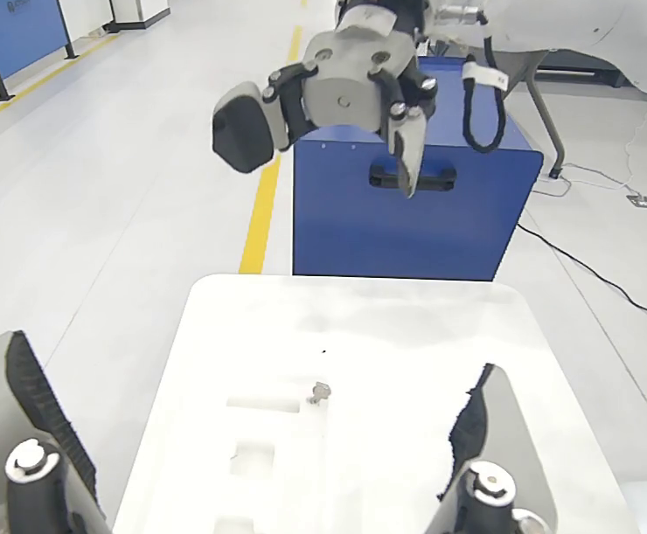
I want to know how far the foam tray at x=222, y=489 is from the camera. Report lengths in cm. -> Roughly 42.4 centimeters from the viewpoint.
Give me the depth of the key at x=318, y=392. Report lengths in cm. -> Close to 54.0 centimeters.
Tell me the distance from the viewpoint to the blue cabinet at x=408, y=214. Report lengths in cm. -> It's roughly 81.2 centimeters from the lens.
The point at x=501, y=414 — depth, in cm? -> That's 10.4 centimeters.
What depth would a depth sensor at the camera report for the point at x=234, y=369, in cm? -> I'd say 60.2 centimeters.
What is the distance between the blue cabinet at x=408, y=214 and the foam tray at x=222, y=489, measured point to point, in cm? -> Approximately 57.8 centimeters.
